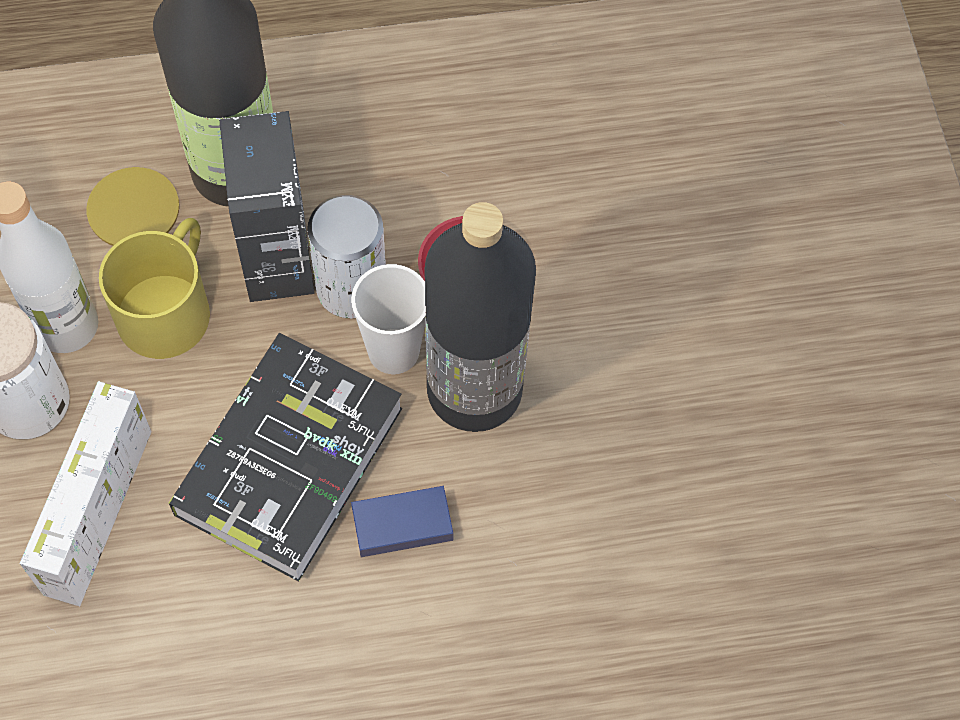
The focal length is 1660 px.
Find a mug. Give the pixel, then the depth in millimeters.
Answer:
(155, 288), 1546 millimeters

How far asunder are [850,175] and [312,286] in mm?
536

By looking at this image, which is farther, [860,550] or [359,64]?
[359,64]

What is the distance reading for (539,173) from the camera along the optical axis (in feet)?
5.289

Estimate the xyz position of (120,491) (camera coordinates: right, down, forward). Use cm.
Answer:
(-31.4, 11.5, 144.6)

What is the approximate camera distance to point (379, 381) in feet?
4.974

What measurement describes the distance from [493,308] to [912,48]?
650 millimetres

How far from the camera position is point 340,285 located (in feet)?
4.847

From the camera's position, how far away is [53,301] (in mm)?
1431

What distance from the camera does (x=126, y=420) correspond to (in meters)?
1.407

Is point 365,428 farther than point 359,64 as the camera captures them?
No

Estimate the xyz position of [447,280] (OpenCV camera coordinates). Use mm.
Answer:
(-25, -61, 1277)

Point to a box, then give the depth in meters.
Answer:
[266, 205], 1.397 meters

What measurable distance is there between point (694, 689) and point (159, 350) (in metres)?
0.563

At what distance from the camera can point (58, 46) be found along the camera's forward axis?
277.8 cm

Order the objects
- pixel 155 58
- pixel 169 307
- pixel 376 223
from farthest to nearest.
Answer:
pixel 155 58 → pixel 169 307 → pixel 376 223

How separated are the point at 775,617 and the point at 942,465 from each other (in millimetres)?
215

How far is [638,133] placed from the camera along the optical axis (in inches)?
64.31

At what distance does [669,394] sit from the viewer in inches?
59.73
